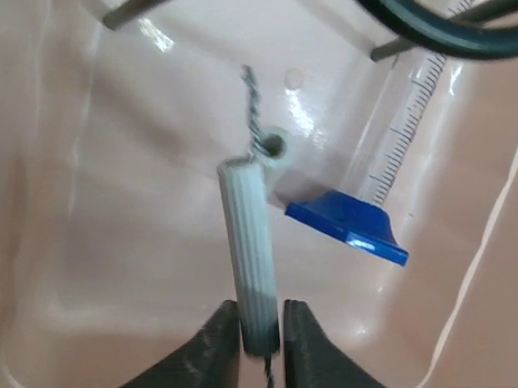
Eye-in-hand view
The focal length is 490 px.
Q: If both were identical tools, which would look larger to this wrist camera, the white ribbed brush seen at column 250, row 233 or the blue-capped graduated tube seen at column 348, row 223?
A) the white ribbed brush
B) the blue-capped graduated tube
A: A
Q: In a per-half count of items, which half's total, left or right, does the blue-capped graduated tube seen at column 348, row 223 not add to?
A) right
B) left
A: B
Q: For a time-of-flight sensor at the lens, would the white ribbed brush seen at column 250, row 233 or the blue-capped graduated tube seen at column 348, row 223 return its echo later? Choose the blue-capped graduated tube seen at column 348, row 223 or the white ribbed brush seen at column 250, row 233.
A) the white ribbed brush
B) the blue-capped graduated tube
A: B
Q: Is it true that the blue-capped graduated tube seen at column 348, row 223 is anywhere but the left half of the image?
A) yes
B) no
A: A
